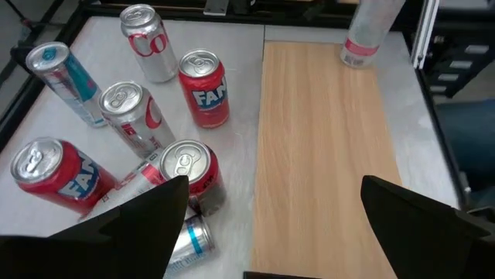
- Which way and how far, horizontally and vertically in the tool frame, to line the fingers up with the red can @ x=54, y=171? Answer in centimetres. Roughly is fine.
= left 22; down 6
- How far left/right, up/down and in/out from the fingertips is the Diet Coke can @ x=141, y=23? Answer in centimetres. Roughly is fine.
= left 18; up 10; forward 32
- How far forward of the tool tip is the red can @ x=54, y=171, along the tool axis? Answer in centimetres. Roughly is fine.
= 14
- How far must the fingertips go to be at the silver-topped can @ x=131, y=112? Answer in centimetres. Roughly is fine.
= 25
